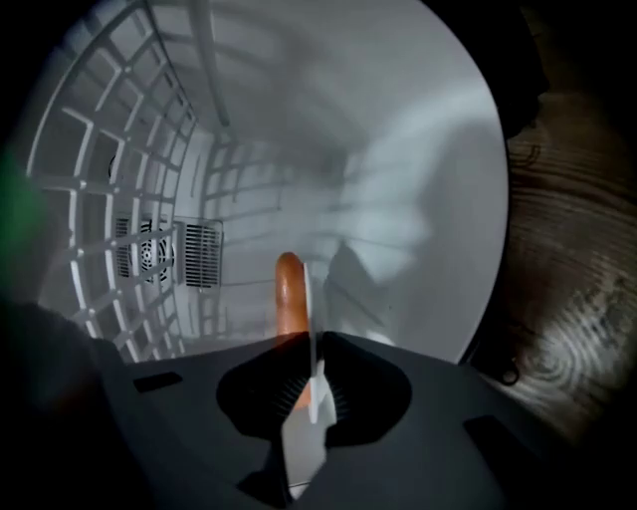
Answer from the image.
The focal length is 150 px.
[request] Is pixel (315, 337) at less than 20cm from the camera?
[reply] Yes.
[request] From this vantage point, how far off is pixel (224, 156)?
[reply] ~15.4cm.
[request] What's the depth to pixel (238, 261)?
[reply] ~18.9cm.
